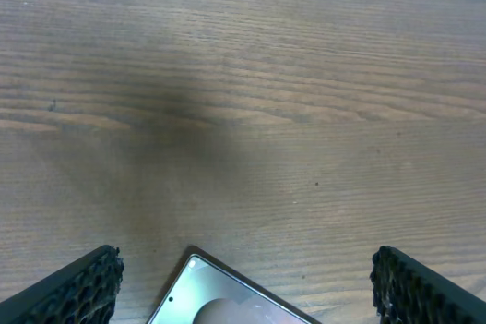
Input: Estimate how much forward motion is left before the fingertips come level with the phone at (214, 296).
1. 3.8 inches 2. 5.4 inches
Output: 1
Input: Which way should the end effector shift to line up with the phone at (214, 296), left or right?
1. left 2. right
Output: 1
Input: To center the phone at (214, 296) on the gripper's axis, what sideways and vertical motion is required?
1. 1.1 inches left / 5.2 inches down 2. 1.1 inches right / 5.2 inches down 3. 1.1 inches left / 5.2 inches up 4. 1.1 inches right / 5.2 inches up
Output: 1
